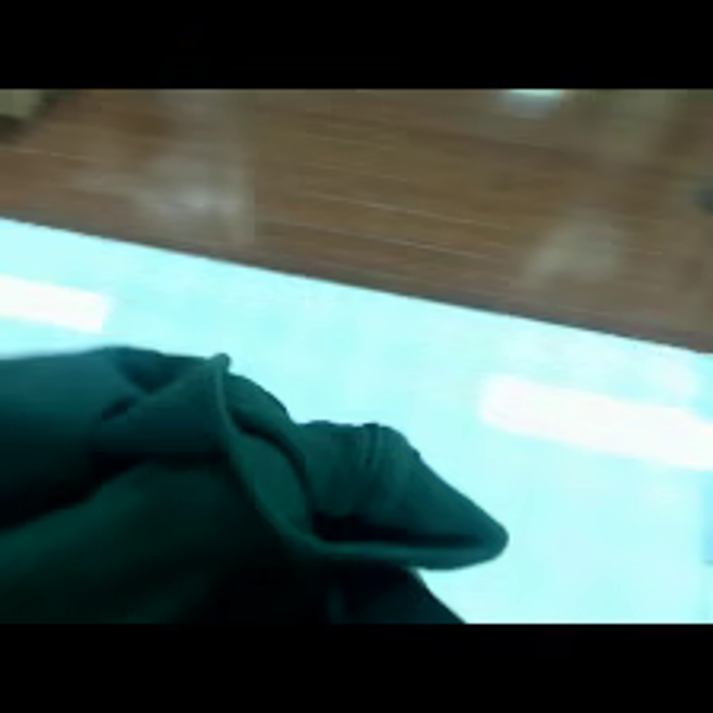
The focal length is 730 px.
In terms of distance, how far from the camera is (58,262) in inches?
33.79

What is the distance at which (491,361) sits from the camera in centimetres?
79.7

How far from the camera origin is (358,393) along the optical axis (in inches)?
30.35

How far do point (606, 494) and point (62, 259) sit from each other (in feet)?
2.139

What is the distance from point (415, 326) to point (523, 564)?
0.952ft

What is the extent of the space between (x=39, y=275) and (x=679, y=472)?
72.2 cm

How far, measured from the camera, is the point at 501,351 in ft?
2.638

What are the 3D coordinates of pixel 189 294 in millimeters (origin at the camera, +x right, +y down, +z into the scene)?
(-138, -117, 838)

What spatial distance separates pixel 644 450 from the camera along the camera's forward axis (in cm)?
73.5

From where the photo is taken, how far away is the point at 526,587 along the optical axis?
65.6cm

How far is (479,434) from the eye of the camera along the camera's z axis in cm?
74.5

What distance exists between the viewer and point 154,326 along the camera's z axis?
812 mm

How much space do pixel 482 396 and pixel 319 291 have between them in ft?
0.728

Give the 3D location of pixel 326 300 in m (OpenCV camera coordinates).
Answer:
(0.019, -0.110, 0.837)

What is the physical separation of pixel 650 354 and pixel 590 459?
158mm

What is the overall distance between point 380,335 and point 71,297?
0.353 metres

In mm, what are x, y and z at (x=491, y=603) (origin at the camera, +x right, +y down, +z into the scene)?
(162, 184, 648)

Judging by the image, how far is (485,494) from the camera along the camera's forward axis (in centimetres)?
70.4
